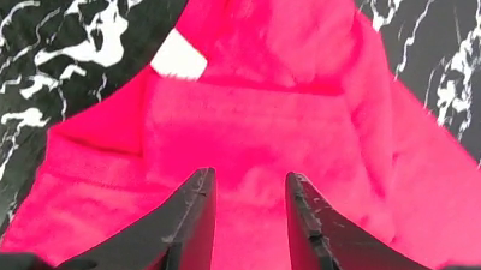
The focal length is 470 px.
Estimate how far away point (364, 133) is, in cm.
34.7
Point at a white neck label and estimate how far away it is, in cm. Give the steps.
Pixel: (180, 57)
Opposite edges: (161, 45), (195, 79)
Size in pixels = sqrt((195 - 161)^2 + (79 - 45)^2) = 48 px
True size: about 2.9 cm
Distance from the camera = focal length * true size / size in pixels = 470 * 2.9 / 48 = 28.4 cm
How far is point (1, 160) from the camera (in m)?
0.256
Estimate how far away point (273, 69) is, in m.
0.313
